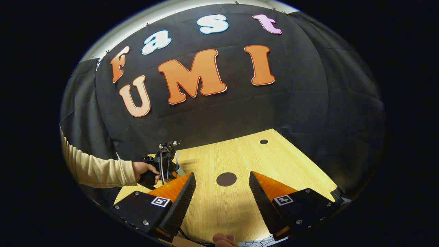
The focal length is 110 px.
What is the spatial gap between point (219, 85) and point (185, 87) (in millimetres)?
196

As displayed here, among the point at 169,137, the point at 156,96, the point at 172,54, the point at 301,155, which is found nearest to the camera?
the point at 301,155

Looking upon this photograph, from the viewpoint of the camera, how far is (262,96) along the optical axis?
613mm

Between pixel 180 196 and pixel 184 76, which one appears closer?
pixel 180 196

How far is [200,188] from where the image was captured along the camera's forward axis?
0.37 m

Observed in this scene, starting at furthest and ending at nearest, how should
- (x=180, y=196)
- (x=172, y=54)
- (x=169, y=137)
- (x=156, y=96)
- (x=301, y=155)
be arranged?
(x=169, y=137), (x=156, y=96), (x=172, y=54), (x=301, y=155), (x=180, y=196)

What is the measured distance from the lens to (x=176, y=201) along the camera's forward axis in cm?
7.4

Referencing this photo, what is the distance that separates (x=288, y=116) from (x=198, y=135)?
642 millimetres

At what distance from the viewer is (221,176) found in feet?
1.36

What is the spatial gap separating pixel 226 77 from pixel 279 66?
1.179ft

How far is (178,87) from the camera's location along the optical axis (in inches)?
23.13

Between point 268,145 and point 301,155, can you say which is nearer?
point 301,155

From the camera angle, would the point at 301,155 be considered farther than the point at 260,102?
No

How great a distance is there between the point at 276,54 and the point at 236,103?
0.47 m

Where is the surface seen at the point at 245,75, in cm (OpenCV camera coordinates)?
(14.4, -33.2, 56.3)

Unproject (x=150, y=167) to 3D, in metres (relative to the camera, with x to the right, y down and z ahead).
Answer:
(-0.216, 0.146, 0.272)

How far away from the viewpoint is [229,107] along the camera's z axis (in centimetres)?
64.6

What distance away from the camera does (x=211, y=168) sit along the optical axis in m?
0.48

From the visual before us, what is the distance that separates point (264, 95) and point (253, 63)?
0.768 ft

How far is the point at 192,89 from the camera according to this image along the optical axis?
59.3cm

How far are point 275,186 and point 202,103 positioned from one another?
60.8 centimetres

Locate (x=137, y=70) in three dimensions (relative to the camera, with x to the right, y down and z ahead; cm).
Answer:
(-58.3, -44.5, 51.3)

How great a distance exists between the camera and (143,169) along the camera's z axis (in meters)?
0.24
